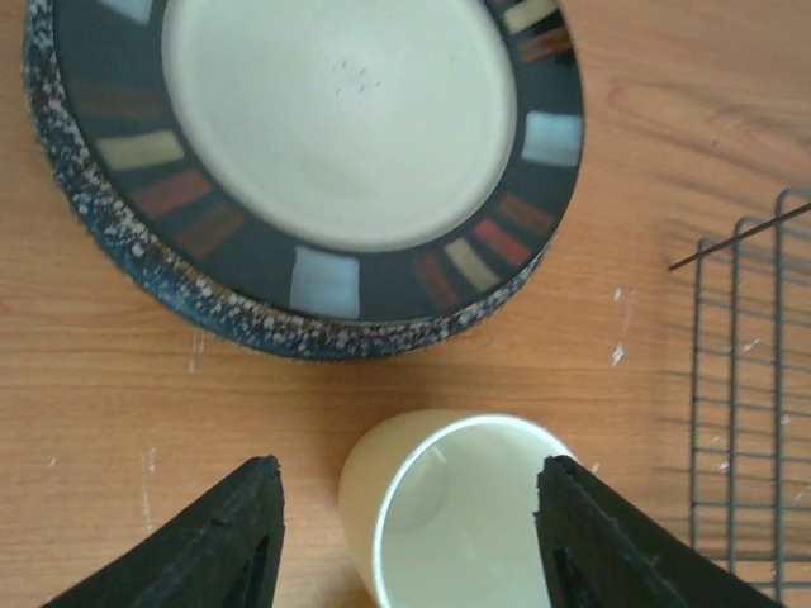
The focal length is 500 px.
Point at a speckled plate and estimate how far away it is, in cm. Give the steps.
Position in the image: (368, 221)
Opposite edges: (57, 179), (574, 179)
Span in the image = 574 − 57 = 517 px
Actual span ≈ 22.8 cm
Depth = focal length × actual span ÷ span in the image = 500 × 22.8 ÷ 517 = 22.1 cm
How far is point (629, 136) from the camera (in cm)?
33.7
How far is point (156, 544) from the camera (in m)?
0.061
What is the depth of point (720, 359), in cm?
33.8
